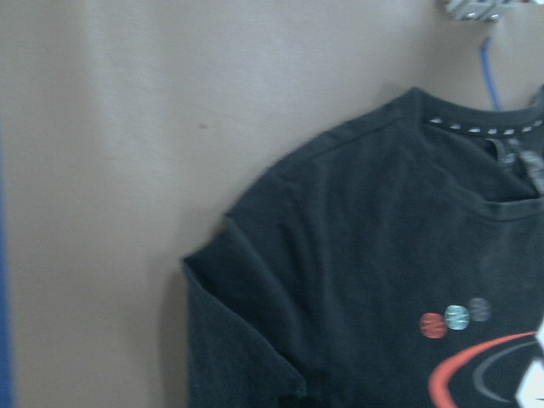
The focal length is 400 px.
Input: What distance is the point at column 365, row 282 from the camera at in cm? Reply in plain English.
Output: Estimated at 27.4 cm.
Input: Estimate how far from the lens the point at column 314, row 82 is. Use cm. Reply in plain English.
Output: About 30.2 cm.
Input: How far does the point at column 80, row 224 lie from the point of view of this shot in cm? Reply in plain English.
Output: Somewhere near 22.2 cm.
